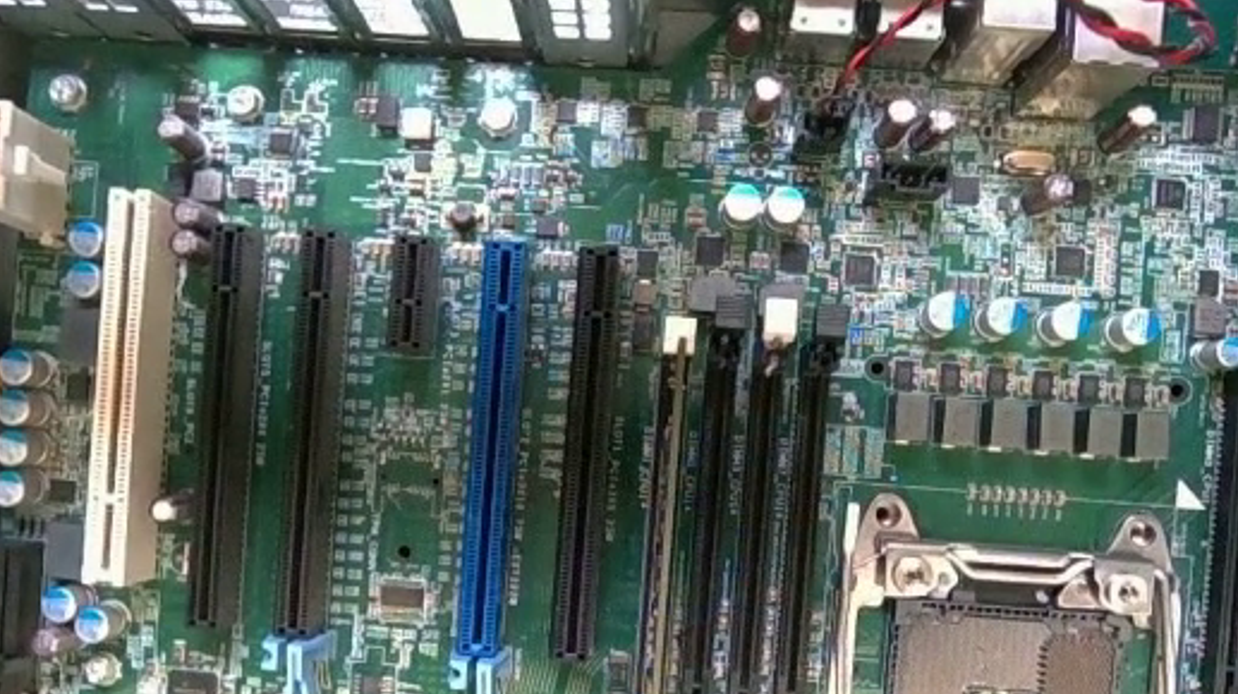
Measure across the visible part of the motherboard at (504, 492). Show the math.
Physical size ≈ 27.5 cm
Edge pixels: (7, 519), (1226, 453)
Size in pixels = sqrt((1226 - 7)^2 + (519 - 453)^2) = 1221 px
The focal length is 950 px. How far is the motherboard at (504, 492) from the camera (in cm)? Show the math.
Distance = focal length * physical size / size in pixels = 950 * 27.5 / 1221 = 21.4 cm
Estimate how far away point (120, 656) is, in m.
0.216
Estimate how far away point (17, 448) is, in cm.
20.7
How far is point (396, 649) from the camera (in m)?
0.214
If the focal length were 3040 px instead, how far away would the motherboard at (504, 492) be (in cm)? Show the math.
Distance = focal length * physical size / size in pixels = 3040 * 27.5 / 1221 = 68.5 cm
